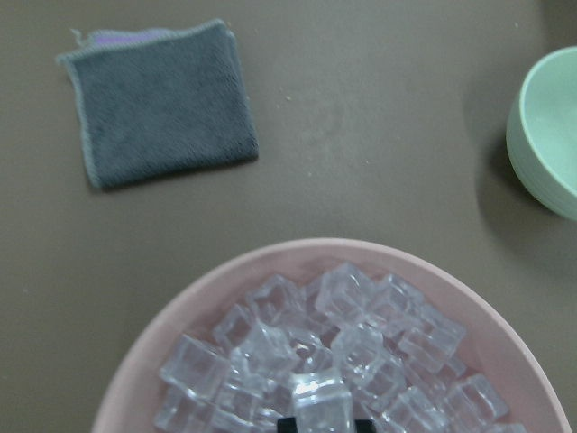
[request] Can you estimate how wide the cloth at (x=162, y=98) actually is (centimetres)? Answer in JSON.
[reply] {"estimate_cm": 12.7}
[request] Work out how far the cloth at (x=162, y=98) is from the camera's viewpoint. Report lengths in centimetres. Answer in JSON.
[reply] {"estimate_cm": 31.9}
